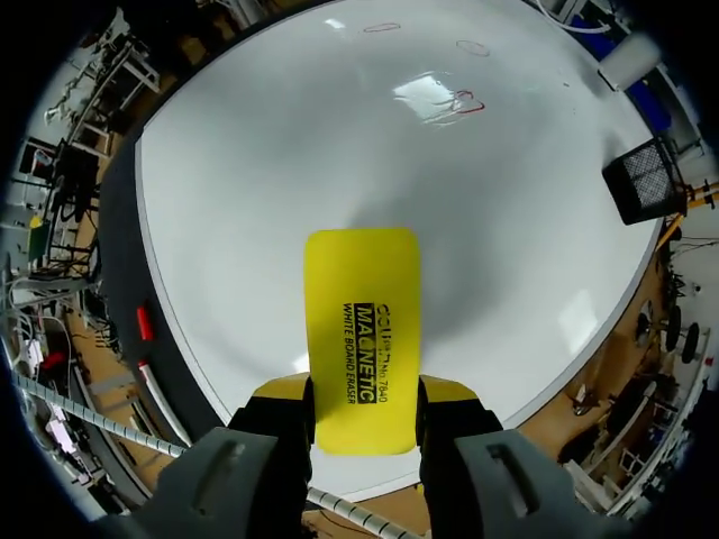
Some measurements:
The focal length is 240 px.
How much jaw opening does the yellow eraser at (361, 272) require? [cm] 4.3cm.
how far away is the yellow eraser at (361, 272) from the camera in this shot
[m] 0.090m.
